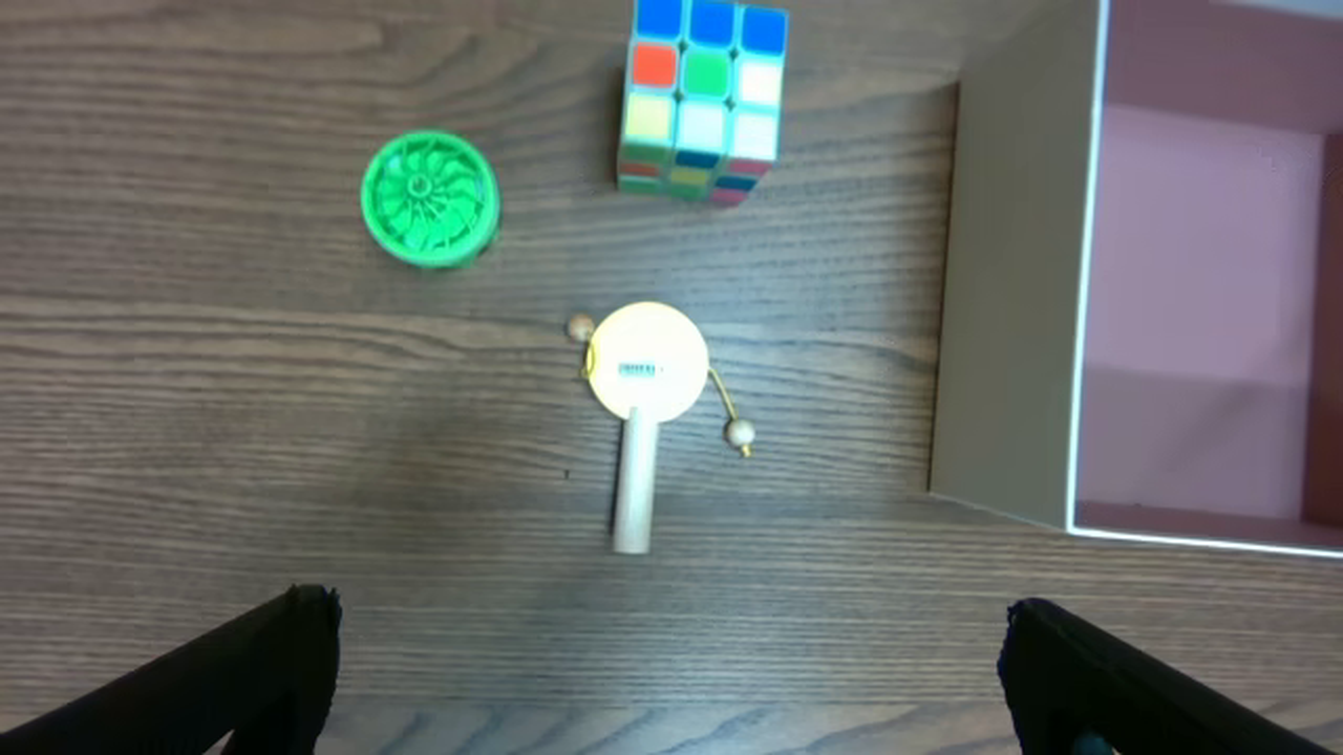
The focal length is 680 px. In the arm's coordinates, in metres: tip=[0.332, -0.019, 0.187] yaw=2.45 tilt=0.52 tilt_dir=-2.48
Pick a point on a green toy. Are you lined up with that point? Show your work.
Green toy: at (431, 187)
Where the gripper would land: (617, 485)
Error right in the picture ≈ -0.073 m
Error up in the picture ≈ 0.115 m
Picture right, in the arm's axes = (cos(yaw), sin(yaw)) = (cos(2.45), sin(2.45)) = (-0.770, 0.638)
Picture up, in the arm's axes = (-sin(yaw), cos(yaw)) = (-0.638, -0.770)
Move = error right × picture right + error up × picture up = -0.073 × (-0.770, 0.638) + 0.115 × (-0.638, -0.770) = (-0.017, -0.135) m
Target = tip + move = (0.332, -0.019) + (-0.017, -0.135) = (0.315, -0.154) m
Length of the move = √((-0.017)² + (-0.135)²) = 0.136 m
Lined up (within 0.02 m)? 0.136 ≥ 0.02, so no
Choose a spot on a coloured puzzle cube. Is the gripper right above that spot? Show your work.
Coloured puzzle cube: at (706, 42)
Where the gripper would land: (617, 485)
Error right in the picture ≈ 0.027 m
Error up in the picture ≈ 0.160 m
Picture right, in the arm's axes = (cos(yaw), sin(yaw)) = (cos(2.45), sin(2.45)) = (-0.770, 0.638)
Picture up, in the arm's axes = (-sin(yaw), cos(yaw)) = (-0.638, -0.770)
Move = error right × picture right + error up × picture up = 0.027 × (-0.770, 0.638) + 0.160 × (-0.638, -0.770) = (-0.123, -0.106) m
Target = tip + move = (0.332, -0.019) + (-0.123, -0.106) = (0.209, -0.125) m
Length of the move = √((-0.123)² + (-0.106)²) = 0.162 m
Lined up (within 0.02 m)? 0.162 ≥ 0.02, so no
